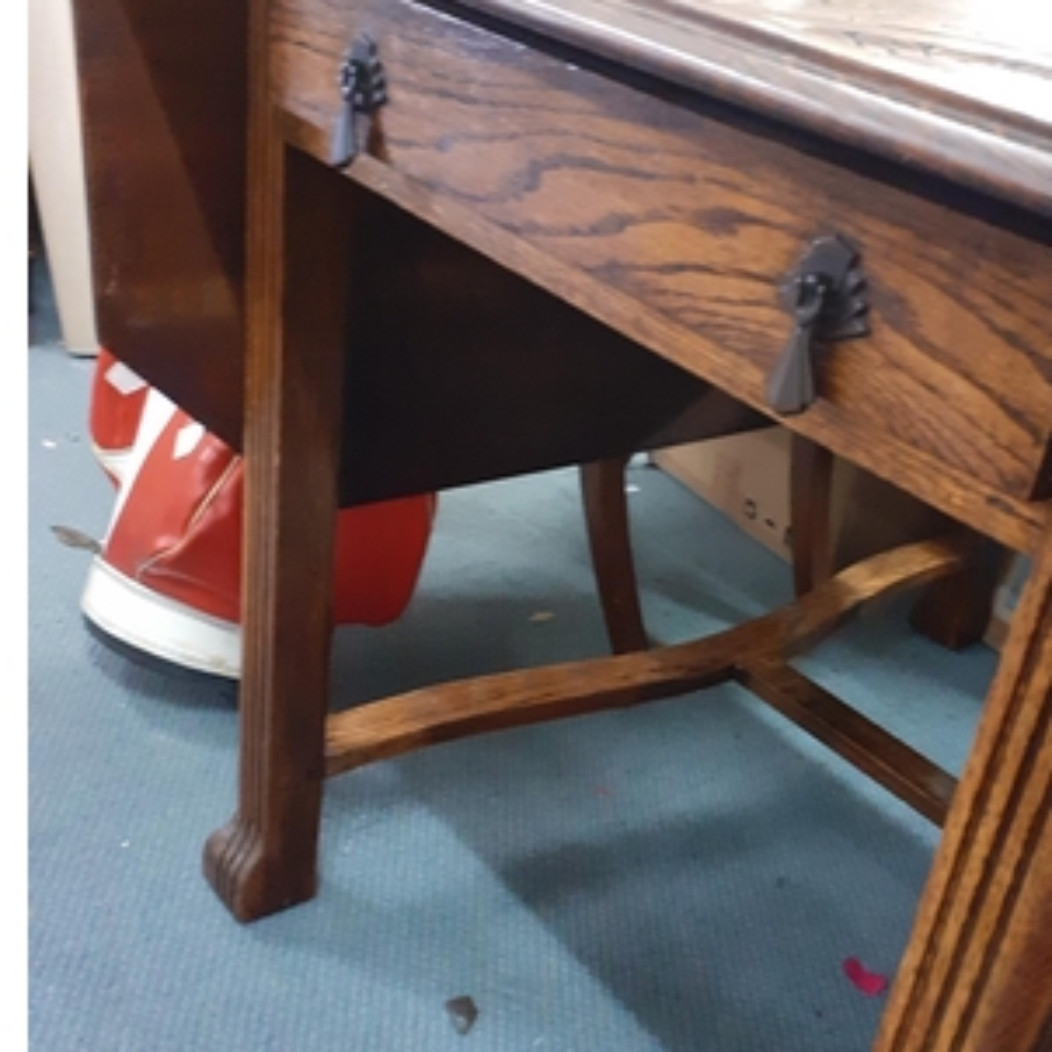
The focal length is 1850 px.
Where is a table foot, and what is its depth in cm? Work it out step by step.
Location: (256, 872)
Edges: (207, 848), (311, 896)
Size in the image = sqrt((311 - 207)**2 + (896 - 848)**2) = 115 px
Physical size ~ 8.9 cm
Depth = focal length * physical size / size in the image = 1850 * 8.9 / 115 = 143.2 cm
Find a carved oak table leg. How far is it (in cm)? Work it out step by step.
Location: (283, 524)
Edges: (263, 106), (263, 914)
Size in the image = 914 - 106 = 808 px
Physical size ~ 56.4 cm
Depth = focal length * physical size / size in the image = 1850 * 56.4 / 808 = 129.1 cm
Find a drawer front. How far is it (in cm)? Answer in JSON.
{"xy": [705, 238], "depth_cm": 86.8}
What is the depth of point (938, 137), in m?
0.727
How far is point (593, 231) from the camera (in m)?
0.922
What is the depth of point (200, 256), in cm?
132.4
